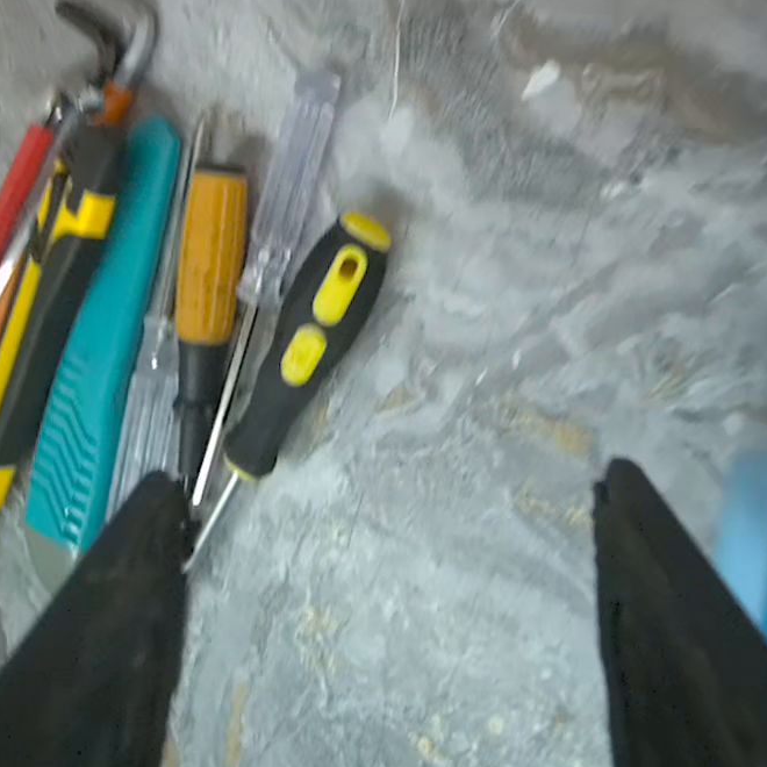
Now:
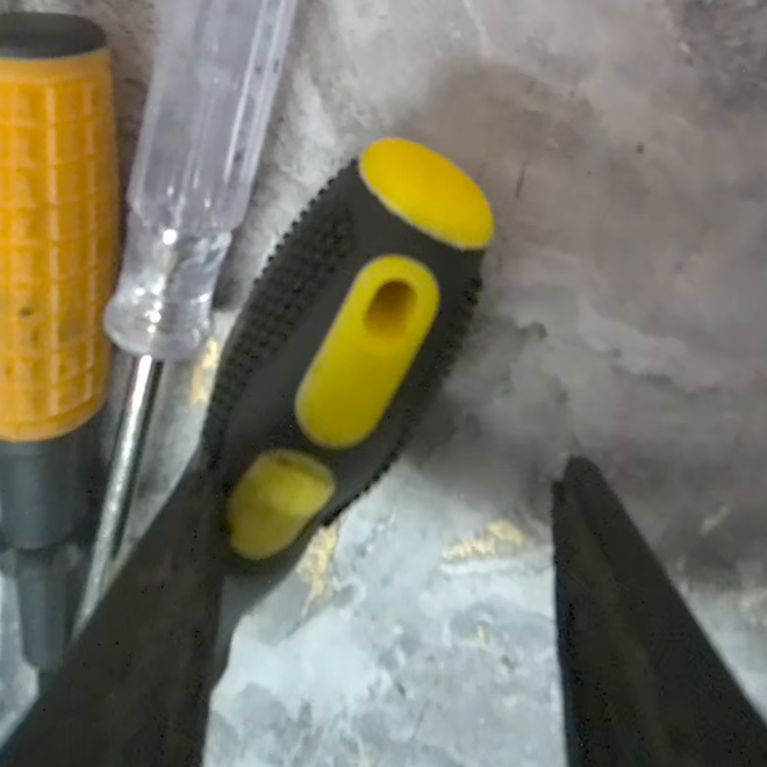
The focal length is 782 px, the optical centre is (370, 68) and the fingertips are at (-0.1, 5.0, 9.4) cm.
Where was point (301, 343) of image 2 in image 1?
[314, 283]
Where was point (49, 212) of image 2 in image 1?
[220, 237]
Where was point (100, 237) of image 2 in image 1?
[237, 253]
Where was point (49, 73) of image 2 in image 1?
[227, 180]
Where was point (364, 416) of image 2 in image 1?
[339, 311]
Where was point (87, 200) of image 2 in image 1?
[233, 237]
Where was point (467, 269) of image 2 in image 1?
[379, 258]
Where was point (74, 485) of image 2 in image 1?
[213, 372]
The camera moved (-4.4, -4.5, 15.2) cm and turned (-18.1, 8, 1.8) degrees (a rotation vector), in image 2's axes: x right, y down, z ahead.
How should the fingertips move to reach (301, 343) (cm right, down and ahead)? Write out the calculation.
Match in image 1: (314, 283)
Lens distortion: small
With the camera's turn undone = (314, 283) rotated by (18.1, -8, -1.8) degrees = (208, 35)
Disparity in y = 35 − 343 = -308 px
Pixels from centre = 35 − 68 = -33 px
Depth = (focal length × move down − pixels from centre × move ahead) / disparity = (782 × (-4.5) − (-33) × 15.2) / (-308) = (-3519 − (-501.6)) / (-308) = -3017.4 / (-308) = 9.8 cm
Right of the camera ≈ -0.9 cm
Down from the camera ≈ 3.2 cm
Offset = (right, down, depth) − fingertips = (-0.9, 3.2, 9.8) − (-0.1, 5.0, 9.4) = (-0.8, -1.8, 0.4) cm
Between the fingers? maybe
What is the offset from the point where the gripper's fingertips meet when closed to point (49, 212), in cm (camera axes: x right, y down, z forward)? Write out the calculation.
Match in image 1: (220, 237)
Lens distortion: small
With the camera's turn undone = (220, 237) rotated by (18.1, -8, -1.8) degrees = (108, -5)
Disparity in y = -5 − 212 = -217 px
Pixels from centre = -5 − 68 = -73 px
Depth = (focal length × move down − pixels from centre × move ahead) / disparity = (782 × (-4.5) − (-73) × 15.2) / (-217) = (-3519 − (-1109.6)) / (-217) = -2409.4 / (-217) = 11.1 cm
Right of the camera ≈ -4.6 cm
Down from the camera ≈ 1.9 cm
Offset = (right, down, depth) − fingertips = (-4.6, 1.9, 11.1) − (-0.1, 5.0, 9.4) = (-4.5, -3.1, 1.7) cm
Between the fingers? no
